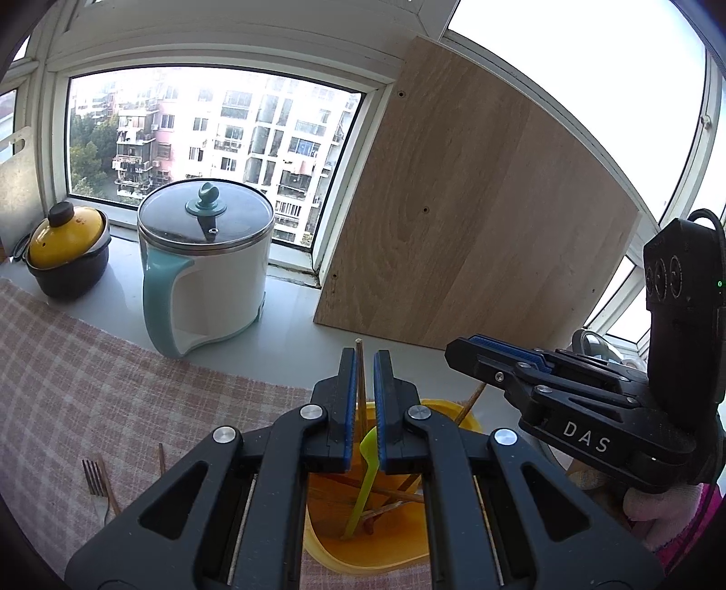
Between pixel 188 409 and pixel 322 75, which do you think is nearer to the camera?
pixel 188 409

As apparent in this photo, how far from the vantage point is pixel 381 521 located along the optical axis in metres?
0.213

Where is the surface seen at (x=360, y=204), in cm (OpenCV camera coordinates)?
(-0.4, -9.8, 32.5)

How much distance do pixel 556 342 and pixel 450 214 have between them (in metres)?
0.395

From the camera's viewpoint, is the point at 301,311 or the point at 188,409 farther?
the point at 301,311

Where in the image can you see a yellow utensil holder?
(447, 409)

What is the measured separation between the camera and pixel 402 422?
7.6 cm

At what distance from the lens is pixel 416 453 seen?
0.213 ft

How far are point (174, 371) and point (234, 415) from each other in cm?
9.0

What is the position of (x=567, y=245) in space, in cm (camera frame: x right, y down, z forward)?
(33.9, -6.8, 37.2)

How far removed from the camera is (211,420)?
24.0 centimetres

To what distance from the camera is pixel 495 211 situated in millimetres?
337

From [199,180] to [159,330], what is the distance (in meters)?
0.211

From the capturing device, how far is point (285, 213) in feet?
1.494

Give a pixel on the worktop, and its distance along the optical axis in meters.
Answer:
(291, 327), 0.386 meters

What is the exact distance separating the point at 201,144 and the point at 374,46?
309 mm

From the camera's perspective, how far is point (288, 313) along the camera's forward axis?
404 mm

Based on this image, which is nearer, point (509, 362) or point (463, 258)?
point (509, 362)

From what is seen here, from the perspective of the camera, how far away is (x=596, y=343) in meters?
0.373
